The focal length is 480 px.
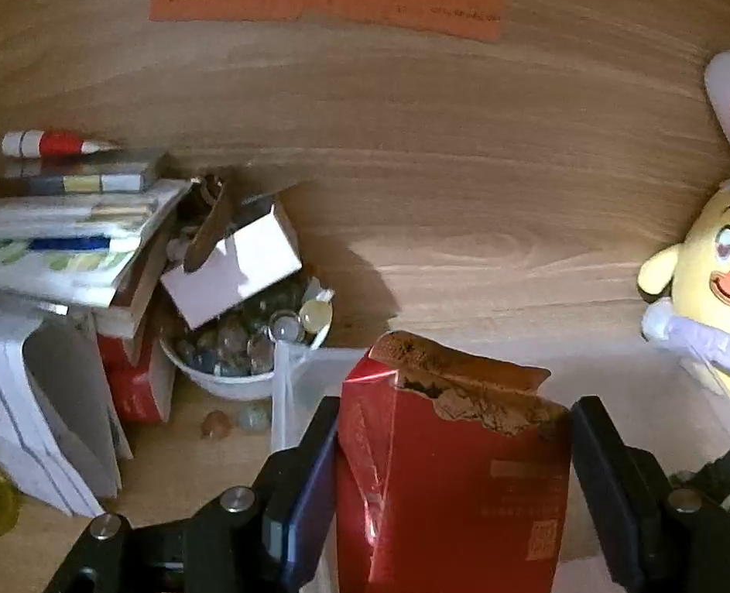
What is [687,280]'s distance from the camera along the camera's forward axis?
316 millimetres

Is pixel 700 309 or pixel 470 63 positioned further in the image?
pixel 700 309

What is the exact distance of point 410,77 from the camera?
262 mm

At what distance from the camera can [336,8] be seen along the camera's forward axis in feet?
0.761

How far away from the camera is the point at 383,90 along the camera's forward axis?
267 millimetres

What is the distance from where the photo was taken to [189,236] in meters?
0.258

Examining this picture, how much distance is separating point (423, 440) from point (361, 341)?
0.264 m

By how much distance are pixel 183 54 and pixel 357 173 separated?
0.135m

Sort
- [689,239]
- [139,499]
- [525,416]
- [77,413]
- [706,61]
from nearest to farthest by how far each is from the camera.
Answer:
[525,416]
[77,413]
[139,499]
[706,61]
[689,239]

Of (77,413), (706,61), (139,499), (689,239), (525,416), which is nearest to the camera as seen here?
(525,416)

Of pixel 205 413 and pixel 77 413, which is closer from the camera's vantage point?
pixel 77 413

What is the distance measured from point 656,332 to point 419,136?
0.241 meters

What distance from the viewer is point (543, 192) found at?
12.71 inches

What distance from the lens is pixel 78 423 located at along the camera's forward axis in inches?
7.63

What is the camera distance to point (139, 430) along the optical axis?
27.0 cm

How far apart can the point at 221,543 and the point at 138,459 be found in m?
0.225

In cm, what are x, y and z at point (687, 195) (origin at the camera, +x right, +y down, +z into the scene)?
(27.4, -8.9, 33.5)

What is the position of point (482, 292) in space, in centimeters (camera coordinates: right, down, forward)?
(9.4, -0.3, 37.3)

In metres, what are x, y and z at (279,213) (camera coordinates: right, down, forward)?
(-0.048, -0.046, 0.260)

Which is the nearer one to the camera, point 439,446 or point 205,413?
point 439,446

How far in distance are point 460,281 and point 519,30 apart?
19.2 cm

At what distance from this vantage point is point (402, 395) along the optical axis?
9.3cm

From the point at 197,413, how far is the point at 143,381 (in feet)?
0.185
